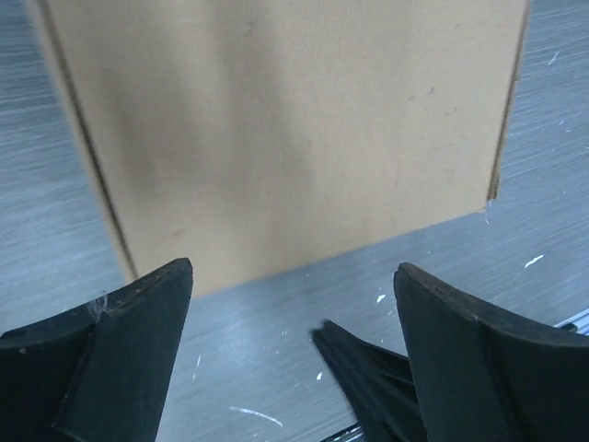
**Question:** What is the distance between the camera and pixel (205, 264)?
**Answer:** Around 201 millimeters.

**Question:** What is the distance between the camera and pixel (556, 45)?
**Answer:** Around 315 millimeters.

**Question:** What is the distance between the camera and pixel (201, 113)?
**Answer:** Around 165 millimeters.

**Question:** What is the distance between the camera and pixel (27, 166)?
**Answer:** Around 199 millimeters.

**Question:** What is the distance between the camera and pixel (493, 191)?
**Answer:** Around 273 millimeters.

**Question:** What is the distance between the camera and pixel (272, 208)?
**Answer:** Around 202 millimeters.

